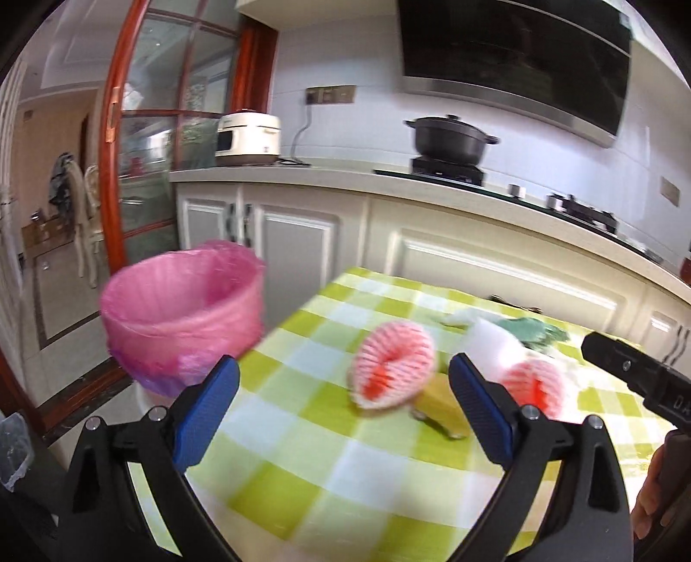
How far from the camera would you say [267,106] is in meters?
1.124

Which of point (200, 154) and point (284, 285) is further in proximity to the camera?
point (200, 154)

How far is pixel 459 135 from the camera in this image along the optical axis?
0.580 metres

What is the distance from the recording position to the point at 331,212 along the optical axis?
1.982 ft

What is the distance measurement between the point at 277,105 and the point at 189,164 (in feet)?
1.754

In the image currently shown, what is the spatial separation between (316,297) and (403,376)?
0.253 m

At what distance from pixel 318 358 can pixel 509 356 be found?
0.709 ft

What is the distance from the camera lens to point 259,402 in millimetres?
239

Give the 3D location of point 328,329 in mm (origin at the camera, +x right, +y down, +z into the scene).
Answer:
(-23, 62, 368)

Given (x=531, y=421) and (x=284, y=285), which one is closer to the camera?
(x=531, y=421)

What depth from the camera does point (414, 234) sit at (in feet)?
1.794

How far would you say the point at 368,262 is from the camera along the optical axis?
613 millimetres

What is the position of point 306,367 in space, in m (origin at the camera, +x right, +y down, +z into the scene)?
(-0.043, 0.095, 0.295)

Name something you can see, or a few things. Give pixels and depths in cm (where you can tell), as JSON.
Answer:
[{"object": "pink-lined bin", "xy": [186, 311]}, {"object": "checked tablecloth", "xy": [328, 475], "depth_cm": 17.6}]

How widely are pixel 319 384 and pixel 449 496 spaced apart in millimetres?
175

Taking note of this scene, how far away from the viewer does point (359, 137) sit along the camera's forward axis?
1.038m

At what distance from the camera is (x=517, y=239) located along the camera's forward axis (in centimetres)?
44.6

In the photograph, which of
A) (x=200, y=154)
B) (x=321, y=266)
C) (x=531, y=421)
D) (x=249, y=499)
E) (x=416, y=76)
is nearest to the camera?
(x=531, y=421)
